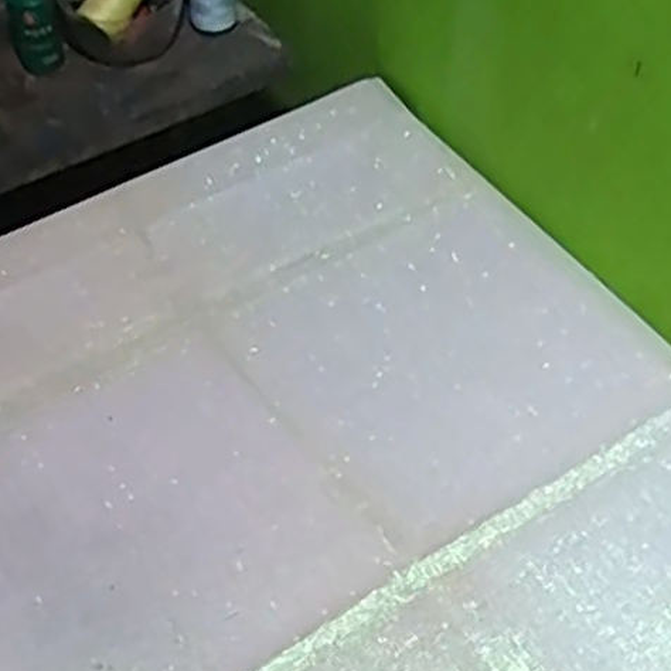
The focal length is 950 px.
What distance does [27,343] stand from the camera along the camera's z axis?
0.729 metres

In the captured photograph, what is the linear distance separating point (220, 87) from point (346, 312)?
329mm

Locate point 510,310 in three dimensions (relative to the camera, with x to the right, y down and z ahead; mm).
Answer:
(136, -17, 769)

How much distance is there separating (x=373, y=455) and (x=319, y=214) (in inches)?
9.52

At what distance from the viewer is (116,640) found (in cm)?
57.6

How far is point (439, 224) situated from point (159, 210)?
0.777 feet

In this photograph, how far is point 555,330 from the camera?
75.9cm

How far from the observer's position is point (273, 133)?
0.893 metres

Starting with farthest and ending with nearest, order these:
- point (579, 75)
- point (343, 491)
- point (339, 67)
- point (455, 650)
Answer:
1. point (339, 67)
2. point (579, 75)
3. point (343, 491)
4. point (455, 650)

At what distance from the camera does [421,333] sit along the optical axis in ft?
2.452

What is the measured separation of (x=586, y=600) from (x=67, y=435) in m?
0.376

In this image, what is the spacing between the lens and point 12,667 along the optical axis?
1.834 feet

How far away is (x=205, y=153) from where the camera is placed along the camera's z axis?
874mm

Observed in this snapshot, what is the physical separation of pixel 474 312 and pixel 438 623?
0.265 m

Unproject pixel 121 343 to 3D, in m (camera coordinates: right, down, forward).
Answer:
(-0.167, 0.006, 0.732)

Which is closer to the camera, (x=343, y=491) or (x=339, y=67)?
(x=343, y=491)

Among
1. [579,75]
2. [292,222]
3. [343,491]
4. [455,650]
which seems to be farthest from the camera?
[292,222]

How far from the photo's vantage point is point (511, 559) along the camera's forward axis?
625mm

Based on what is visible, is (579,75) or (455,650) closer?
(455,650)

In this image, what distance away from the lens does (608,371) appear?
73.4 centimetres

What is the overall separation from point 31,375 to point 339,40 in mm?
460

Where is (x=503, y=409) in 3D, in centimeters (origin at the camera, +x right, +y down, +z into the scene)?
(12.2, 5.6, 70.4)

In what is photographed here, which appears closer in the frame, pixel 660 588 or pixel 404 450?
pixel 660 588
